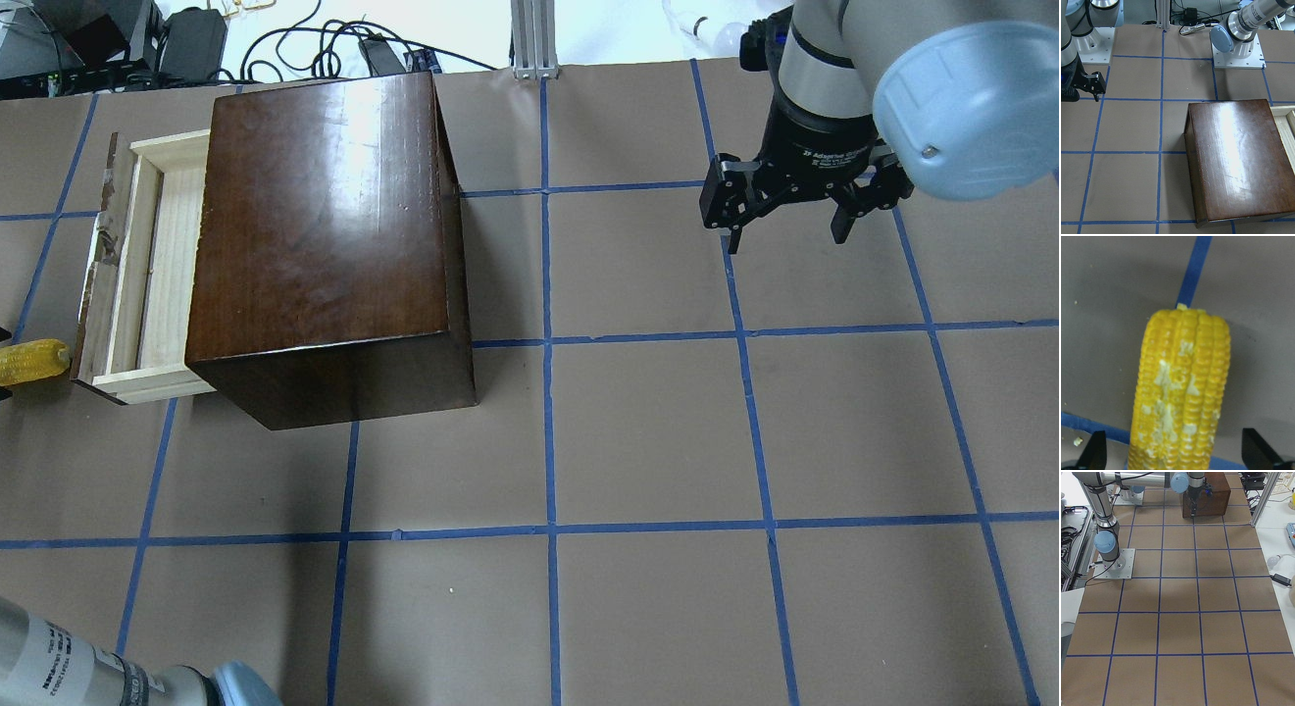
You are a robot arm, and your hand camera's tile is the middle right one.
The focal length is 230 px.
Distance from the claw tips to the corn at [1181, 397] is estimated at 2.3 inches.
